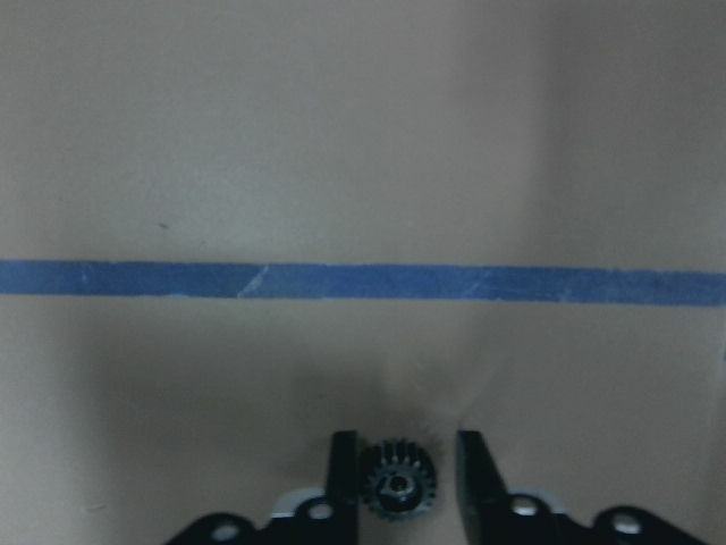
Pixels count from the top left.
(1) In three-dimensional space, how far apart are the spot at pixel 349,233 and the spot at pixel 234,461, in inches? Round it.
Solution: 3 in
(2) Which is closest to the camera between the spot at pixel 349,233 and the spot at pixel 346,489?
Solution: The spot at pixel 346,489
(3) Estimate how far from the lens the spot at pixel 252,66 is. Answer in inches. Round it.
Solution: 5 in
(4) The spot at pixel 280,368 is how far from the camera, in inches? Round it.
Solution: 6 in
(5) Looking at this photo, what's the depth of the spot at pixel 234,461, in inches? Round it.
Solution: 6 in
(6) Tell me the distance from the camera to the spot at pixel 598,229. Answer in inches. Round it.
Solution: 6 in
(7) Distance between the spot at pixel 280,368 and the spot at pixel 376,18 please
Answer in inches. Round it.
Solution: 4 in
